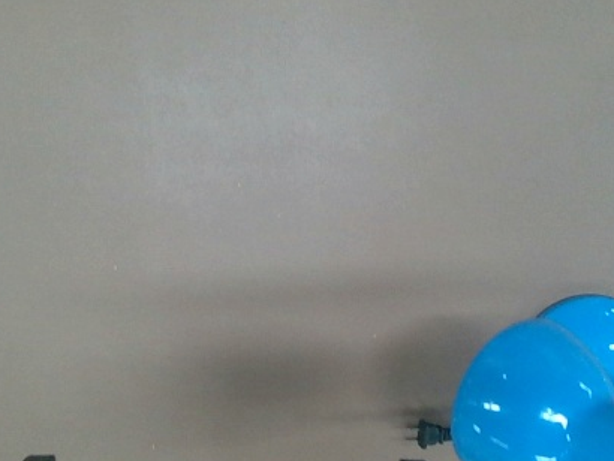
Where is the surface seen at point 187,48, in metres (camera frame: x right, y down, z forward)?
(-0.114, -0.174, 0.557)

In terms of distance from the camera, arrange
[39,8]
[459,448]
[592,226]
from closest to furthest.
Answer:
[459,448], [39,8], [592,226]

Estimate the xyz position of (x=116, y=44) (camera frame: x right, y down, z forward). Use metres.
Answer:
(-0.183, -0.178, 0.553)

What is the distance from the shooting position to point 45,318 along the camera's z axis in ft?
1.87

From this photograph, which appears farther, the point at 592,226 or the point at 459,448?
the point at 592,226

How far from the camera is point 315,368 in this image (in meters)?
0.59

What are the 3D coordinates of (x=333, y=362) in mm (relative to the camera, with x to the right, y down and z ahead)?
(26, 135, 587)

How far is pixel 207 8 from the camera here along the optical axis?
0.56m

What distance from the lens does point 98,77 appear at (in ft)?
1.82

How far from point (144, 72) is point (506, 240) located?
390 mm

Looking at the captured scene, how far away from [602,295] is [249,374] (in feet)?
1.20

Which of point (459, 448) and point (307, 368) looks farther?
point (307, 368)

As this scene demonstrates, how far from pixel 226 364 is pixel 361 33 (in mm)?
350

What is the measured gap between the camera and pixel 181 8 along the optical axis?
554 mm

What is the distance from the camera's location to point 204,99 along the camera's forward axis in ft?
1.84

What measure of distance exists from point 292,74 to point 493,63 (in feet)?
0.63

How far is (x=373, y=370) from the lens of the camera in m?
0.59

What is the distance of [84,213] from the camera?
1.849 feet

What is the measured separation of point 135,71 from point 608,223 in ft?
1.60

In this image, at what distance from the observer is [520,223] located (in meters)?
0.59

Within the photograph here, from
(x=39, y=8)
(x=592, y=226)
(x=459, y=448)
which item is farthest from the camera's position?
(x=592, y=226)

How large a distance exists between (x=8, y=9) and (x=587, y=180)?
0.58 m

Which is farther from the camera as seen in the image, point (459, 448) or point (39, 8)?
point (39, 8)
